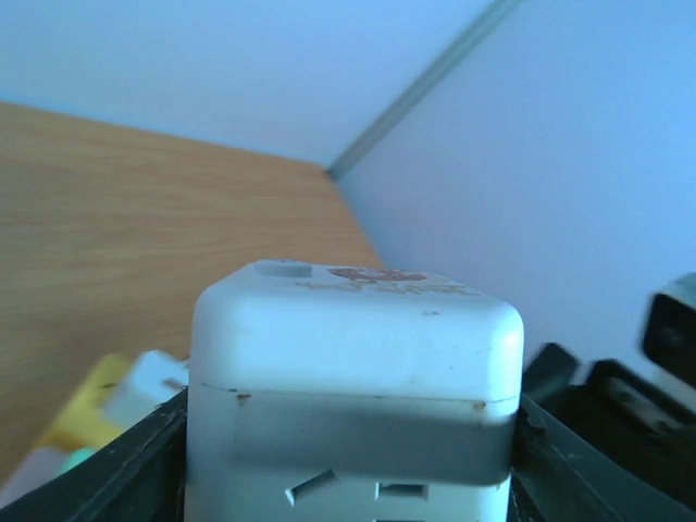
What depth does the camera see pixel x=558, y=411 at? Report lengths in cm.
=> Pixel x=558, y=411 sits about 23.5 centimeters away.
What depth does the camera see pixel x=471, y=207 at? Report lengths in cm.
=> Pixel x=471, y=207 sits about 79.5 centimeters away.
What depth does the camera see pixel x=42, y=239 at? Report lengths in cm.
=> Pixel x=42, y=239 sits about 39.7 centimeters away.
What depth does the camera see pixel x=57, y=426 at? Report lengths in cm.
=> Pixel x=57, y=426 sits about 25.7 centimeters away.
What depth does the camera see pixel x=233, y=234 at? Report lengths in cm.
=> Pixel x=233, y=234 sits about 58.8 centimeters away.
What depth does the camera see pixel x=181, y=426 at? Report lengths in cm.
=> Pixel x=181, y=426 sits about 7.2 centimeters away.
